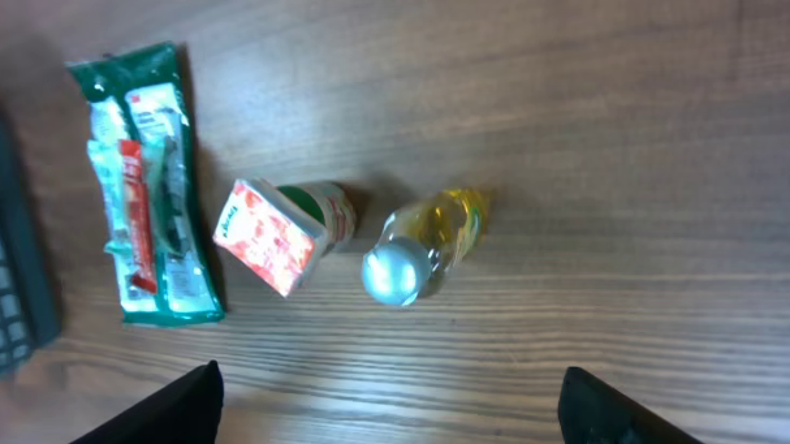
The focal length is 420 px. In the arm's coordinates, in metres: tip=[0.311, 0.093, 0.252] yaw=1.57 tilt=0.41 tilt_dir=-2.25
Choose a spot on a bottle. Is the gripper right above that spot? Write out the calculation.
Bottle: pixel (434, 231)
Spot straight below the gripper: (498, 222)
Offset right in the picture ≈ -0.024 m
Offset up in the picture ≈ 0.012 m, after correcting for the viewing angle (in raw pixels, the point is below the landing spot)
Picture right, in the arm's axes = (cos(yaw), sin(yaw)) = (cos(1.57), sin(1.57)) = (0.001, 1.000)
Picture up, in the arm's axes = (-sin(yaw), cos(yaw)) = (-1.000, 0.001)
Move = offset right × picture right + offset up × picture up = -0.024 × (0.001, 1.000) + 0.012 × (-1.000, 0.001) = (-0.012, -0.024) m
Goal = tip + move = (0.311, 0.093) + (-0.012, -0.024) = (0.299, 0.069) m
Length of the move = √((-0.012)² + (-0.024)²) = 0.027 m
Lined up (within 0.02 m)? 0.027 ≥ 0.02, so no
